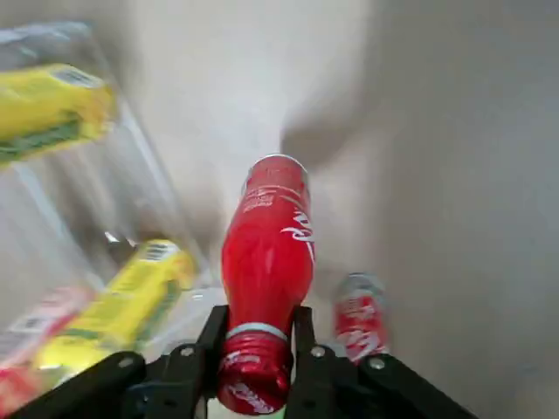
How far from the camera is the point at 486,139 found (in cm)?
28.4

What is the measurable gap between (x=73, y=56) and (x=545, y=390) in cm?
62.4

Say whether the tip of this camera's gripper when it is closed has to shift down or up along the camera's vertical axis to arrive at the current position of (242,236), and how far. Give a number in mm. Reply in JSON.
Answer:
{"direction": "up", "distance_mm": 40}

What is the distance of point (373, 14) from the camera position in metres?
0.260

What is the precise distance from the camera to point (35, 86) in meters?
0.260

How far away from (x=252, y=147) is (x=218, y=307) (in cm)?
21.2

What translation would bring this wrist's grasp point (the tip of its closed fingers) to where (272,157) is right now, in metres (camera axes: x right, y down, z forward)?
(0.002, -0.094, 0.100)

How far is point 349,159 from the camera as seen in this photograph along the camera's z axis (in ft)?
1.034

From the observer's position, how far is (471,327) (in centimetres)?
37.5

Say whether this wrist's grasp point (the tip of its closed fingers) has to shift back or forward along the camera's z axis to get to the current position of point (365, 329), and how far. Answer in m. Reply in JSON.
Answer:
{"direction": "forward", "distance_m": 0.147}

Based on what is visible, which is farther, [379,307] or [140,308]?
[379,307]

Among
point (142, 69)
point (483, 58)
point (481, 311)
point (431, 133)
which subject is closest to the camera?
point (483, 58)

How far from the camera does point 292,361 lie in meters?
0.133

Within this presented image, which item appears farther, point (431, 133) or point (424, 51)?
point (431, 133)

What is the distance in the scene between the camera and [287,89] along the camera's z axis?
29.8 centimetres

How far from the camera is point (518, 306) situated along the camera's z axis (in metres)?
0.351

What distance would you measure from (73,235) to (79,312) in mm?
137

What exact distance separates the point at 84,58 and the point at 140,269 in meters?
0.211

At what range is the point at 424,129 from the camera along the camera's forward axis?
29.0 centimetres

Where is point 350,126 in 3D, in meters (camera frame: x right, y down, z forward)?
(0.062, -0.079, 0.301)

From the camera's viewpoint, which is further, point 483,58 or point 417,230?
point 417,230

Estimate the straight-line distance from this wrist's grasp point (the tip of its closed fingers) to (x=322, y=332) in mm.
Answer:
289

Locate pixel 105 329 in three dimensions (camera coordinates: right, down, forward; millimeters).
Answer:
(-143, 94, 274)

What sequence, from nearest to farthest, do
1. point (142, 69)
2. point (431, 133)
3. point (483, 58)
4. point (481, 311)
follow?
point (483, 58) → point (431, 133) → point (142, 69) → point (481, 311)

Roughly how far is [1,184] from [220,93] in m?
0.315

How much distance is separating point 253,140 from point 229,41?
0.088 meters

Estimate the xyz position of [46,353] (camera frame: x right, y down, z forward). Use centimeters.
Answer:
(-17.9, 10.6, 25.7)
